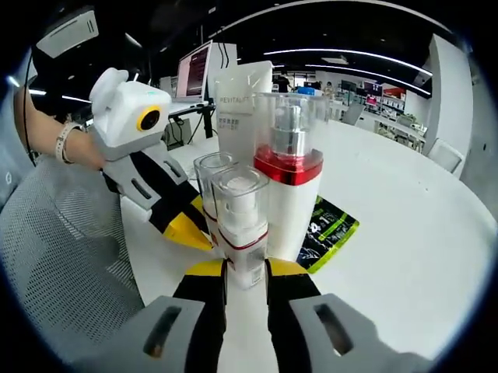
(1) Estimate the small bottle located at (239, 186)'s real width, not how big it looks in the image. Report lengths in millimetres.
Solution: 31 millimeters
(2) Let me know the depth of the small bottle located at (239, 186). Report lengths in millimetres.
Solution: 87 millimeters
